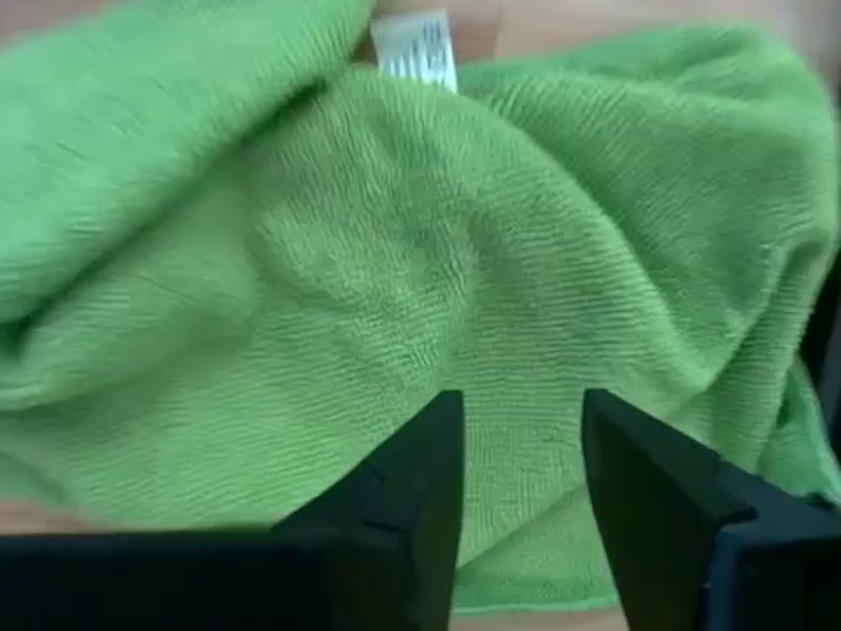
Looking at the image, is the green towel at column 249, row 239 situated on the gripper's left or right?

left

With 3 inches more along my pointing direction, would I still be short of the green towel? Answer yes or no.

no

Which direction, up or down in its own view, must the hand go to point right at the green towel?

up

